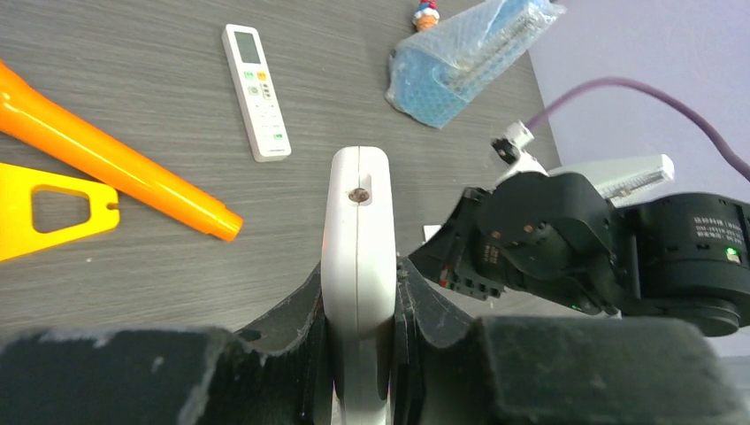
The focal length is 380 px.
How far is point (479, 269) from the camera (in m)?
0.34
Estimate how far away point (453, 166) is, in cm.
59.6
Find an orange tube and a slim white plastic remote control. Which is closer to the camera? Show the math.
Orange tube: at (34, 119), depth: about 26.5 cm
Slim white plastic remote control: at (251, 75), depth: about 40.0 cm
Depths: 26.5 < 40.0
Answer: orange tube
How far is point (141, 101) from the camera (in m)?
0.34
